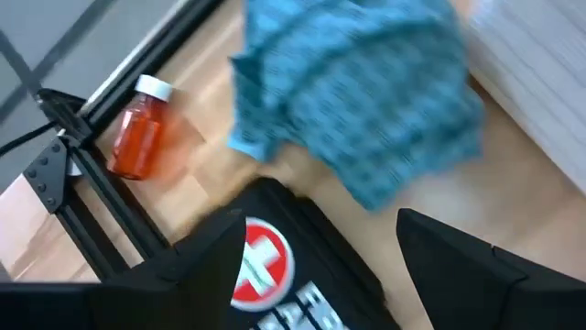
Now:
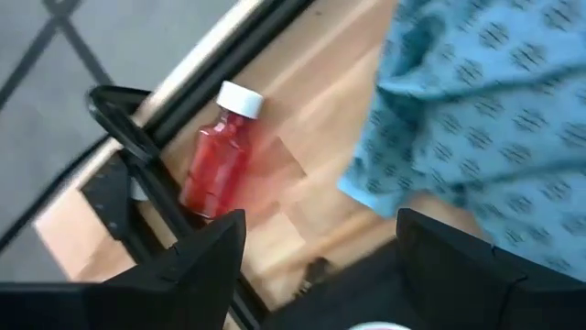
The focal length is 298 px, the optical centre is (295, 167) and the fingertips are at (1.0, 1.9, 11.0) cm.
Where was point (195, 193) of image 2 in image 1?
[122, 161]
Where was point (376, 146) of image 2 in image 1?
[244, 105]
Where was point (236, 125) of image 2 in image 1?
[152, 105]
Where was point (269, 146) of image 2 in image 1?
[179, 124]
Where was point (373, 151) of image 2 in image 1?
[242, 109]
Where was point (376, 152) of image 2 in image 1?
[245, 110]
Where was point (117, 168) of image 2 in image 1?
[57, 149]
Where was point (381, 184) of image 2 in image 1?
[253, 135]
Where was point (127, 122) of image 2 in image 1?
[68, 112]
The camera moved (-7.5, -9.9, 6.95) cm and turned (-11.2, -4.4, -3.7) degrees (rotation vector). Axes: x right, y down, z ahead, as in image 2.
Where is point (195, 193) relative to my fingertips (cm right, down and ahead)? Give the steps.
Same point in image 1: (122, 161)
Lens distortion: small
Without the rotation = (122, 161) rotated by (11.2, 4.4, 3.7) degrees = (150, 93)
Shift in y = 93 - 193 = -100 px
Pixels from centre = 93 - 167 = -74 px
Depth = (focal length * move down - pixels from centre * move ahead) / shift = (298 * (-9.9) - (-74) * 6.95) / (-100) = (-2950.2 - (-514.3)) / (-100) = -2435.9 / (-100) = 24.4 cm
Right of the camera = (x - centre x) * depth / focal length = (195 - 295) * 24.4 / 298 = -8.2 cm
Down from the camera = (y - centre y) * depth / focal length = (193 - 167) * 24.4 / 298 = 2.1 cm
Offset = (right, down, depth) - fingertips = (-8.2, 2.1, 24.4) - (1.0, 1.9, 11.0) = (-9.2, 0.2, 13.4) cm
Between the fingers? no
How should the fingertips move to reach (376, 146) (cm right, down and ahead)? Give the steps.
Same point in image 1: (244, 105)
Lens distortion: small
Without the rotation = (244, 105) rotated by (11.2, 4.4, 3.7) degrees = (271, 39)
Shift in y = 39 - 146 = -107 px
Pixels from centre = 39 - 167 = -128 px
Depth = (focal length * move down - pixels from centre * move ahead) / shift = (298 * (-9.9) - (-128) * 6.95) / (-107) = (-2950.2 - (-889.6)) / (-107) = -2060.6 / (-107) = 19.3 cm
Right of the camera = (x - centre x) * depth / focal length = (376 - 295) * 19.3 / 298 = 5.2 cm
Down from the camera = (y - centre y) * depth / focal length = (146 - 167) * 19.3 / 298 = -1.4 cm
Offset = (right, down, depth) - fingertips = (5.2, -1.4, 19.3) - (1.0, 1.9, 11.0) = (4.2, -3.3, 8.3) cm
Between the fingers? no
